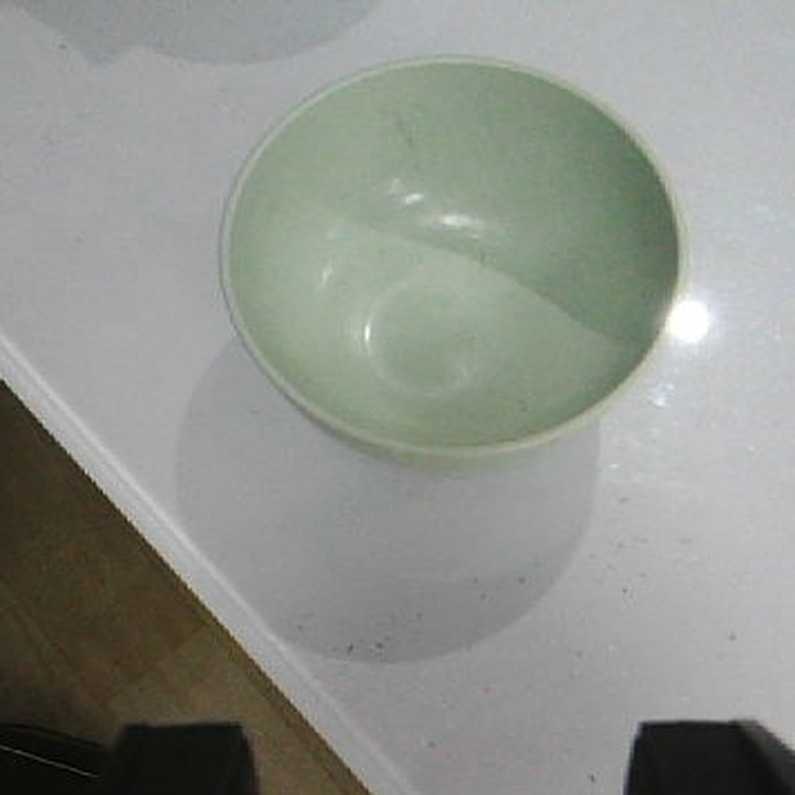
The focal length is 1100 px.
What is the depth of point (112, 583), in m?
1.094
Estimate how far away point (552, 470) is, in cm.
35.8
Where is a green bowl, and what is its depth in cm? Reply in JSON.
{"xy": [452, 255], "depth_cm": 36.6}
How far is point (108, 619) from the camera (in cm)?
108.2
